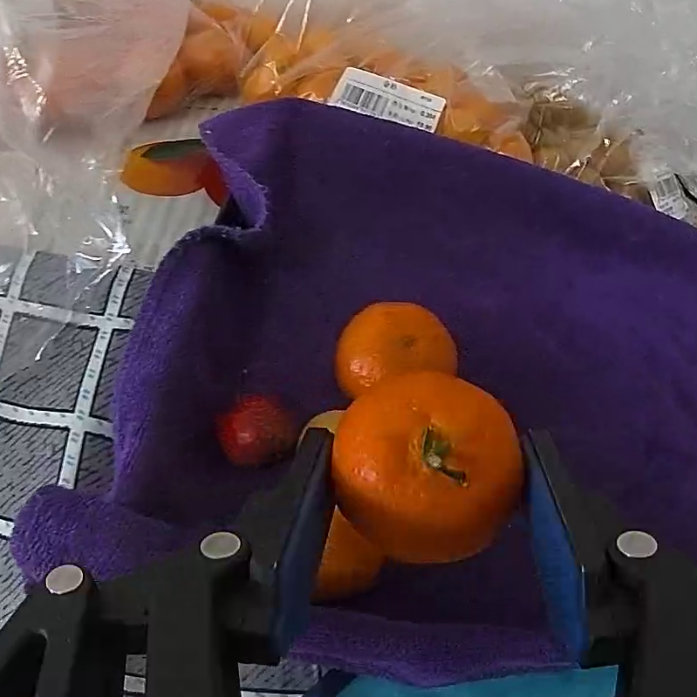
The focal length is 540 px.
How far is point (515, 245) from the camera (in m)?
0.254
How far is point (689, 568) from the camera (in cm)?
6.8
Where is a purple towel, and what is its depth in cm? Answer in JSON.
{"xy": [567, 295], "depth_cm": 25.0}
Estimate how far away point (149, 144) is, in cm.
23.2
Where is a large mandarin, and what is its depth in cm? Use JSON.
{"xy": [427, 474], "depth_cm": 10.0}
